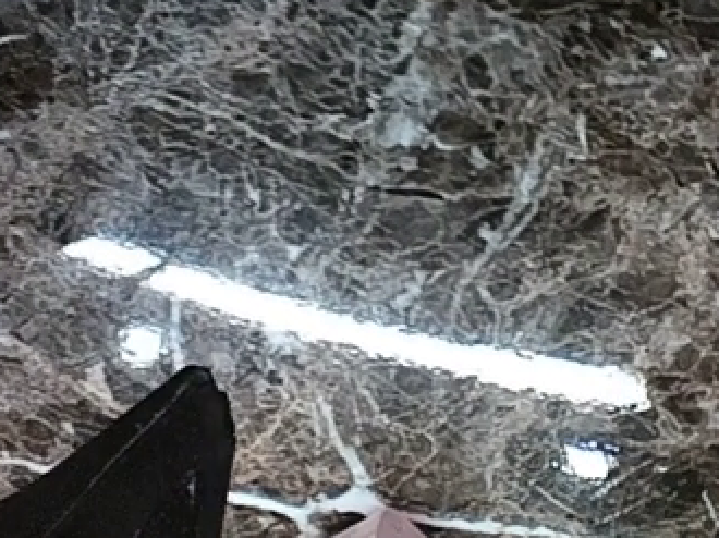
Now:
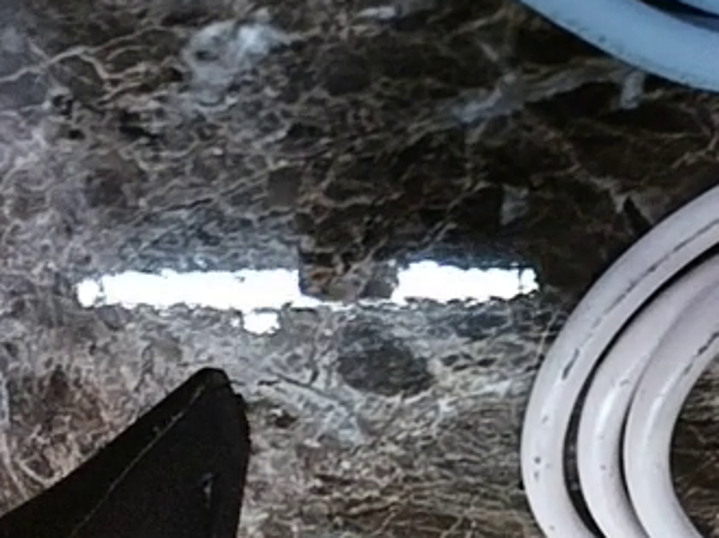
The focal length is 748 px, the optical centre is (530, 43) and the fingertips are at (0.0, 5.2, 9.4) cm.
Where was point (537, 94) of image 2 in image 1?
out of view
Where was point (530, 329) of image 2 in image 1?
out of view
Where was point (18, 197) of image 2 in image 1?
[665, 87]
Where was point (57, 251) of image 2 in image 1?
[672, 127]
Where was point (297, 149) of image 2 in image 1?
out of view
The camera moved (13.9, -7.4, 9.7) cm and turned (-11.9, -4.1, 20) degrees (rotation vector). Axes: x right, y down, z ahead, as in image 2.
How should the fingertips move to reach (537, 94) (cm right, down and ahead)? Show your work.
In image 1: out of view, so can't triangulate
Estimated depth ≈ 10.1 cm
Right of the camera = (x - centre x) × depth / focal length = (537 - 530) × 10.1 / 748 = 0.1 cm
Down from the camera = (y - centre y) × depth / focal length = (94 - 43) × 10.1 / 748 = 0.7 cm
From the fingertips = (right, down, depth) - fingertips = (0.1, 0.7, 10.1) - (0.0, 5.2, 9.4) = (0.1, -4.5, 0.7) cm
Is that point where the fingertips would close? no
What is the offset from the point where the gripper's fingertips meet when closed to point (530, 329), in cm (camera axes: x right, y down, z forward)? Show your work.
In image 1: out of view, so can't triangulate
Estimated depth ≈ 11.0 cm
Right of the camera ≈ 0.0 cm
Down from the camera ≈ 4.4 cm
From the fingertips = (right, down, depth) - fingertips = (0.0, 4.4, 11.0) - (0.0, 5.2, 9.4) = (0.0, -0.8, 1.6) cm
Is that point where the fingertips would close? no
